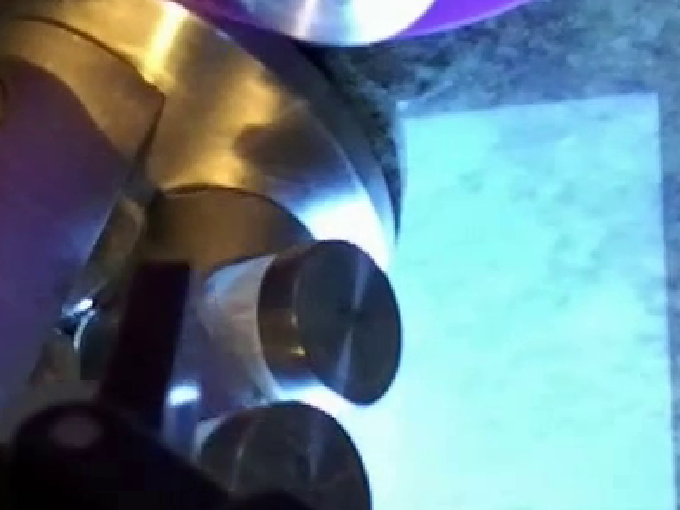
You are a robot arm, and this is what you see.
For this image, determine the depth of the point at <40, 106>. 31.9 cm
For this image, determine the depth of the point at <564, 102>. 35.4 cm
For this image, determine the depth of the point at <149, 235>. 34.3 cm
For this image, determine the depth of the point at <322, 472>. 28.5 cm
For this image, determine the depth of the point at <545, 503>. 47.9 cm
